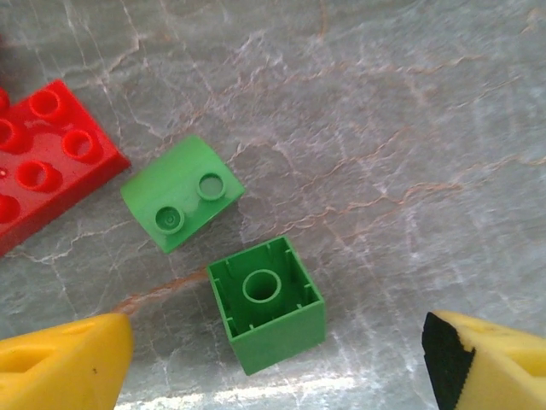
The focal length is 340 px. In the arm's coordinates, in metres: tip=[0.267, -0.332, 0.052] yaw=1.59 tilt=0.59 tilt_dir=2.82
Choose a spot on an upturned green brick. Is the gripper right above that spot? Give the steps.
Upturned green brick: at (269, 314)
Going straight down, the gripper lands at: (266, 322)
Error right in the image ≈ 0.002 m
Error up in the image ≈ 0.000 m
Image right, in the arm's axes = (cos(yaw), sin(yaw)) = (cos(1.59), sin(1.59)) = (-0.019, 1.000)
Image up, in the arm's axes = (-sin(yaw), cos(yaw)) = (-1.000, -0.019)
Move = error right × image right + error up × image up = 0.002 × (-0.019, 1.000) + 0.000 × (-1.000, -0.019) = (0.000, 0.002) m
Goal = tip + move = (0.267, -0.332) + (0.000, 0.002) = (0.267, -0.330) m
Length of the move = √(0.000² + 0.002²) = 0.002 m
Lined up (within 0.02 m)? 0.002 < 0.02, so yes
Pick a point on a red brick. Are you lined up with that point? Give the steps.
Red brick: at (43, 163)
Going straight down, the gripper lands at: (266, 322)
Error right in the image ≈ -0.067 m
Error up in the image ≈ 0.049 m
Image right, in the arm's axes = (cos(yaw), sin(yaw)) = (cos(1.59), sin(1.59)) = (-0.019, 1.000)
Image up, in the arm's axes = (-sin(yaw), cos(yaw)) = (-1.000, -0.019)
Move = error right × image right + error up × image up = -0.067 × (-0.019, 1.000) + 0.049 × (-1.000, -0.019) = (-0.048, -0.068) m
Goal = tip + move = (0.267, -0.332) + (-0.048, -0.068) = (0.219, -0.400) m
Length of the move = √((-0.048)² + (-0.068)²) = 0.083 m
Lined up (within 0.02 m)? 0.083 ≥ 0.02, so no
